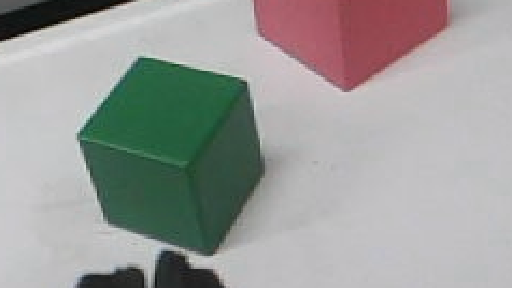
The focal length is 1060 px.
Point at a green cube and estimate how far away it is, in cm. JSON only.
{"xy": [171, 142], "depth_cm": 37.3}
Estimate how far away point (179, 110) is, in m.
0.385
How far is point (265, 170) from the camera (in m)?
0.421
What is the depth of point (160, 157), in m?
0.370
